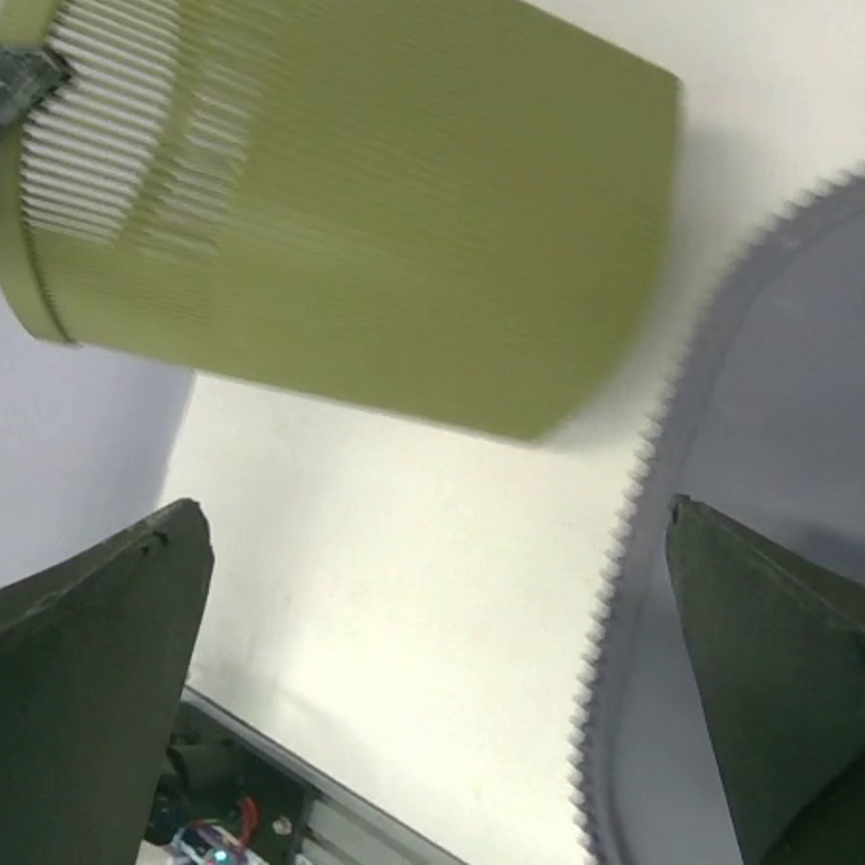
Input: How far to the left or right of where the gripper is pointing is the yellow bin at pixel [327, 200]?
(1) 5.1 cm right (2) 5.1 cm left
Output: 2
Input: What forward distance along the gripper's pointing direction separates the fingertips from the yellow bin at pixel [327, 200]?
(1) 13.2 cm (2) 4.5 cm (3) 7.7 cm (4) 22.6 cm
Output: 4
